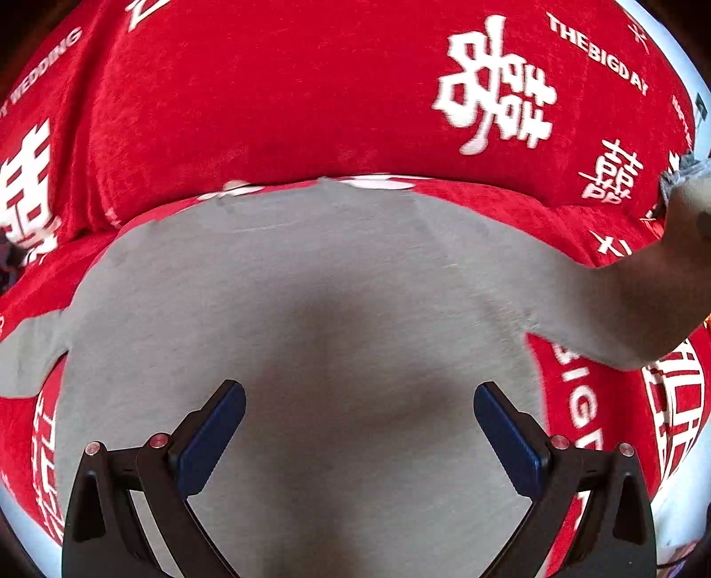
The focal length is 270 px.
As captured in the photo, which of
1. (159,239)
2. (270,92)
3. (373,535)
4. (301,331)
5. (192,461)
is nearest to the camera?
(192,461)

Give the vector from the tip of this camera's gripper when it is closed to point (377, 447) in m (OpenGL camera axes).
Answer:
(0.011, -0.046, -0.009)

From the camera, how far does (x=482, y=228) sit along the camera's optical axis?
25.4 cm

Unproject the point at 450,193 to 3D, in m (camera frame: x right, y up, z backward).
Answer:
(0.118, 0.140, -0.317)

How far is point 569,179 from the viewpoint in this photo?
1.096 feet

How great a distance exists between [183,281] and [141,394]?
0.107 meters

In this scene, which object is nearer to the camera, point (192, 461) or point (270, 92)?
point (192, 461)

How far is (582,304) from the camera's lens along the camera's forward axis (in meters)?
0.206

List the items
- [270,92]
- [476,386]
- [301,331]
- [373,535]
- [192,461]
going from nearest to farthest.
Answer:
[192,461] → [373,535] → [476,386] → [301,331] → [270,92]

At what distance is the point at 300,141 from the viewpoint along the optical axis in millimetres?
268

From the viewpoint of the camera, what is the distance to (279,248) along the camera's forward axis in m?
0.234

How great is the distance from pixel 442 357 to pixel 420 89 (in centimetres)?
27.5

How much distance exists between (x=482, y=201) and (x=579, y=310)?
0.187 metres

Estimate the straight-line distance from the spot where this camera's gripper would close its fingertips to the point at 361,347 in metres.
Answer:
0.047

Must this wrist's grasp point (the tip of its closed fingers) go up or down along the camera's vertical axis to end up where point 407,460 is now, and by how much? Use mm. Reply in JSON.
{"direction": "down", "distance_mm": 54}

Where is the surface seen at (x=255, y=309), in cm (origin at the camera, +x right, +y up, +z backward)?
(-7.6, -0.5, -19.3)

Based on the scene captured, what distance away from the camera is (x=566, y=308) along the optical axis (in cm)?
20.1

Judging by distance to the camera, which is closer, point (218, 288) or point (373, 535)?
point (373, 535)

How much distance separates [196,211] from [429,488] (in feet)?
1.157

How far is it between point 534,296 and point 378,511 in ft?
0.670

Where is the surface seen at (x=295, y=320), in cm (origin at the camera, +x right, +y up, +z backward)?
(-4.4, -1.2, -18.9)

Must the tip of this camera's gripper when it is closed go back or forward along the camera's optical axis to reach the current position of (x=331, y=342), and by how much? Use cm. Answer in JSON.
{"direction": "forward", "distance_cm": 4.9}

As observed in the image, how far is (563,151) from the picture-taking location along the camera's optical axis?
0.949 feet

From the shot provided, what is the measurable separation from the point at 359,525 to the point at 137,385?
0.179m

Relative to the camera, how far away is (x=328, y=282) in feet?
0.689

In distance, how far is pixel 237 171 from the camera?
29.0cm

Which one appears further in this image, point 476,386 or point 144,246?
point 144,246
